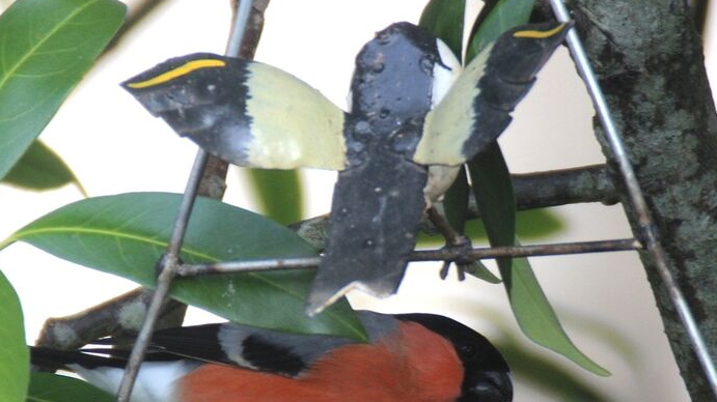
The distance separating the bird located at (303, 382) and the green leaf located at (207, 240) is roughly 6.6 inches.
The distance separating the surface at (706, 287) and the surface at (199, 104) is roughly 7.7 inches.
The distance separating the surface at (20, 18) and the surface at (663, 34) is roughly 7.3 inches.
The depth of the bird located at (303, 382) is 24.9 inches.
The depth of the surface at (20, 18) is 18.9 inches.
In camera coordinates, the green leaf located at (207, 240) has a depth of 18.5 inches.
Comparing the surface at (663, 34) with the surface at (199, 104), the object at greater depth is the surface at (663, 34).
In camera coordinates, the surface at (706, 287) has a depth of 21.9 inches.
